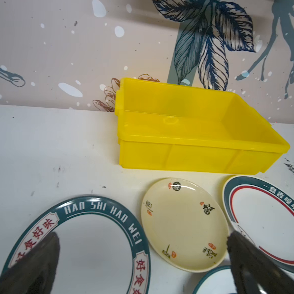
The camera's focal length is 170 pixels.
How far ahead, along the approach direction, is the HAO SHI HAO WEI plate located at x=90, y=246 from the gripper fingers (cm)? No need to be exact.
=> 10 cm.
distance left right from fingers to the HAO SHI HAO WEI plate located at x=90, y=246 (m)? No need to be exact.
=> Left: 0.07 m.
